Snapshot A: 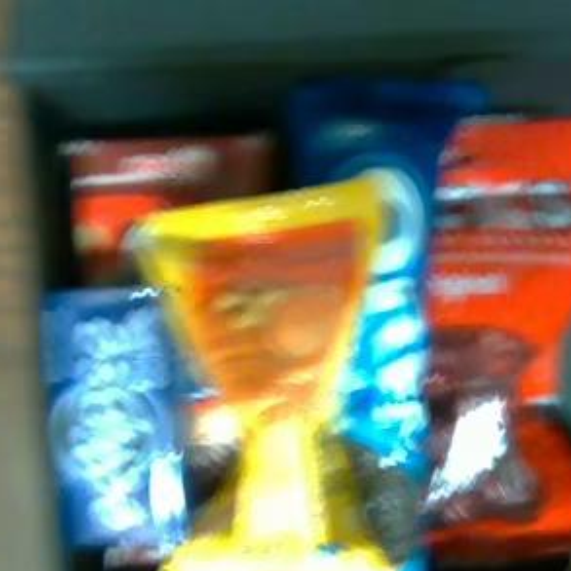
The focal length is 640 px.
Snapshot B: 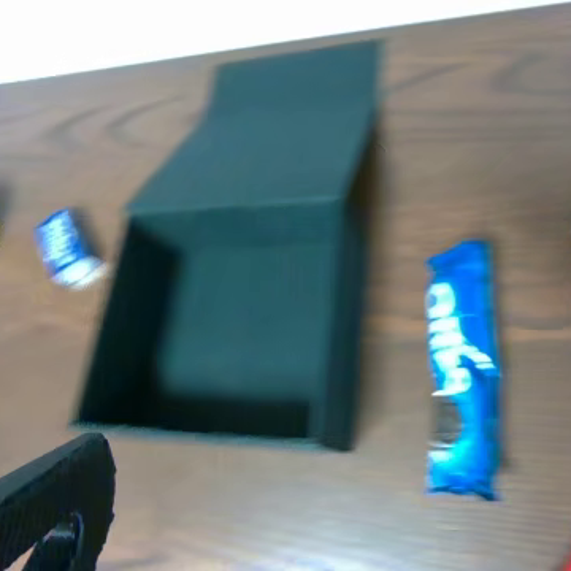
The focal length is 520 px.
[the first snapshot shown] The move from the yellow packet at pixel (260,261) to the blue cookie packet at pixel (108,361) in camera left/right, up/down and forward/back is 42 millimetres left, 26 millimetres down and 12 millimetres forward.
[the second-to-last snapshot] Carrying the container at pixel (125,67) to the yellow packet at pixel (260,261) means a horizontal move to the right in the frame.
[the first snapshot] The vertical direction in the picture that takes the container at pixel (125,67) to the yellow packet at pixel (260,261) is down.
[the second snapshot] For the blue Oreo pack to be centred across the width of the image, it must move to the left.
